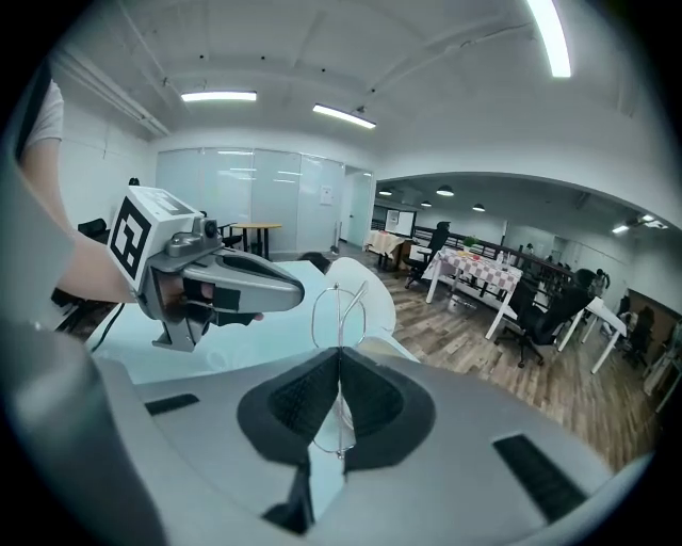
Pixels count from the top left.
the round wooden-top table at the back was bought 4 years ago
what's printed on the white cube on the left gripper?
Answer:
black square fiducial marker
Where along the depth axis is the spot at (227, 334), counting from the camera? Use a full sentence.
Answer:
In camera coordinates, the spot at (227, 334) has a depth of 30 centimetres.
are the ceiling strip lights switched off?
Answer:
no, they're on
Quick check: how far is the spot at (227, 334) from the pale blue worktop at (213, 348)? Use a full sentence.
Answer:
The 3D distance between the spot at (227, 334) and the pale blue worktop at (213, 348) comes to 5 centimetres.
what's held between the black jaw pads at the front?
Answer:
a thin wire frame, looks like glasses
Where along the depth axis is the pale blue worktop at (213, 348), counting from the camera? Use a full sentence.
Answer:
The pale blue worktop at (213, 348) sits 26 centimetres from the camera.
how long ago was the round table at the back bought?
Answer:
4 years ago
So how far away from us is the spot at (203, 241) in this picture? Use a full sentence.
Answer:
From where the picture was taken, the spot at (203, 241) is about 13 centimetres away.
